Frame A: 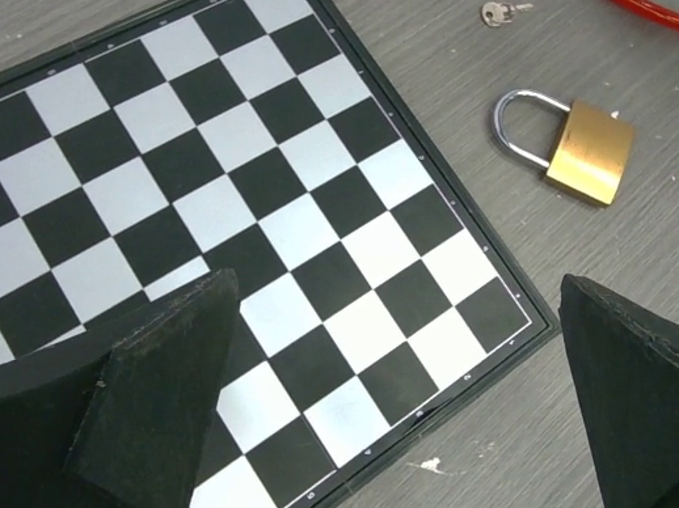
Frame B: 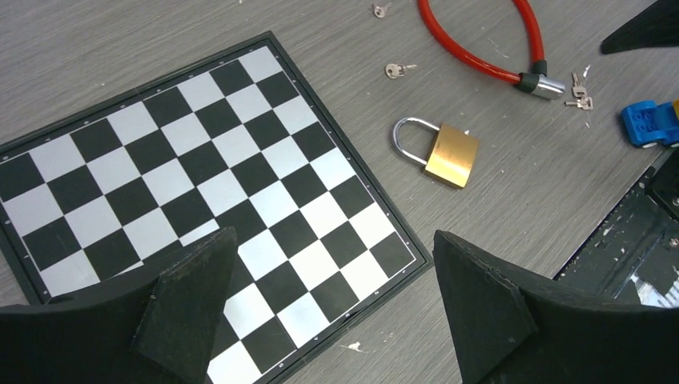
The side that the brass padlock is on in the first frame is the right.
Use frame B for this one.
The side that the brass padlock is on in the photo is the right.
